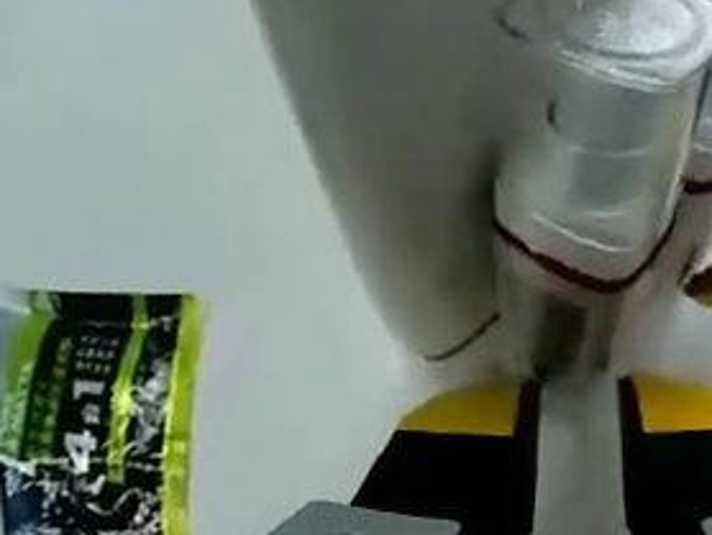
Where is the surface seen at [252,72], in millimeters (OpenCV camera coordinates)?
(-60, -98, 275)

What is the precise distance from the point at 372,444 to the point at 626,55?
0.430 ft

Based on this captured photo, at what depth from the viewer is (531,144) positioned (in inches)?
3.02

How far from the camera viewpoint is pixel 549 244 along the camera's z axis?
3.11 inches

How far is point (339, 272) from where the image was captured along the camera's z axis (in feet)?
0.637

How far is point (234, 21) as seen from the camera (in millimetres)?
313

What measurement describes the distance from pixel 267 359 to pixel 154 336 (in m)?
0.048

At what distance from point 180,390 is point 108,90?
20.4 centimetres

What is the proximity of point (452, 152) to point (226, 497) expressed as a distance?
0.131 metres

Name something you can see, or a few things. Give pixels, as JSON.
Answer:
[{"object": "green snack packet", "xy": [72, 441]}, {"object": "round white table", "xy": [72, 162]}]

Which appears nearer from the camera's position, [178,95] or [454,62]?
[454,62]

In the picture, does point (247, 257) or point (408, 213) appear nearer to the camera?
point (408, 213)

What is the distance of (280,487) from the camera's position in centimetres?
15.6

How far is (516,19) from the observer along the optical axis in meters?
0.070

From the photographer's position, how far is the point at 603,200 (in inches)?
2.81

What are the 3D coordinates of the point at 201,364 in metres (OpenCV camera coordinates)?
(-0.056, 0.035, 0.185)

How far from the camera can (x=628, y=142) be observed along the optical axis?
6.4 cm

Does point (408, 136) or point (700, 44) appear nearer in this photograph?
point (700, 44)
